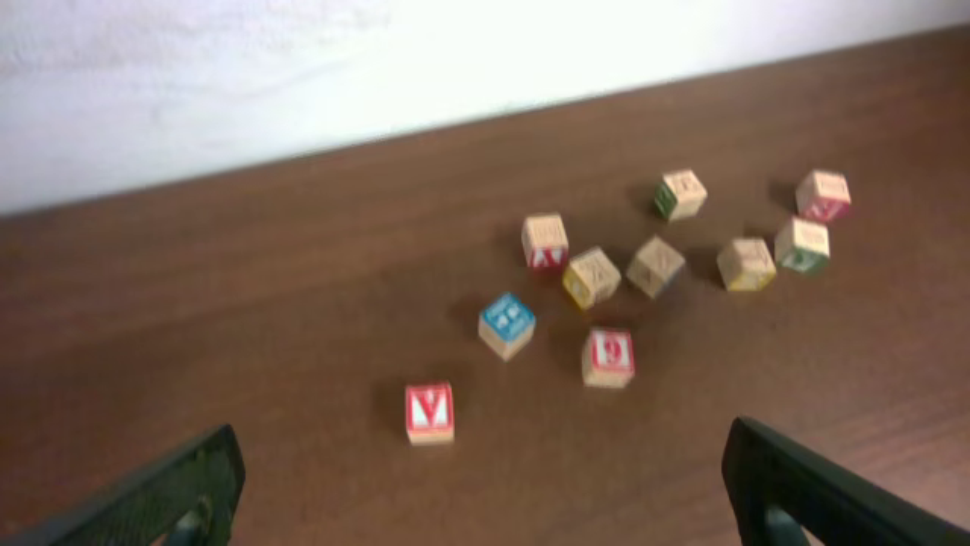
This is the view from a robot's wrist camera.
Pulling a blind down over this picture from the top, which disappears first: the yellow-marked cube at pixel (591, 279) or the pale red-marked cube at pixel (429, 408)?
The yellow-marked cube.
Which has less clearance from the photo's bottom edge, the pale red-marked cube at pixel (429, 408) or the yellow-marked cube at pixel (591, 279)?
The pale red-marked cube.
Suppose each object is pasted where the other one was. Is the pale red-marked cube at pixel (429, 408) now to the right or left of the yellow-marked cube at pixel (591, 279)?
Right.
